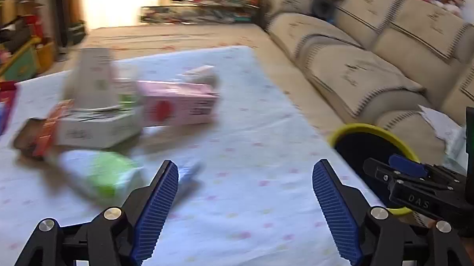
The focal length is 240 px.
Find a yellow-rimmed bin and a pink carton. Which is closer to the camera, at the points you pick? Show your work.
Yellow-rimmed bin: pixel (359, 138), depth ≈ 50.3 cm
Pink carton: pixel (178, 104), depth ≈ 31.8 cm
Depths: 31.8 < 50.3
Answer: pink carton
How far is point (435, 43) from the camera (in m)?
1.160
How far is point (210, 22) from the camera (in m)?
2.459
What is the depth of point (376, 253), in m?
0.055
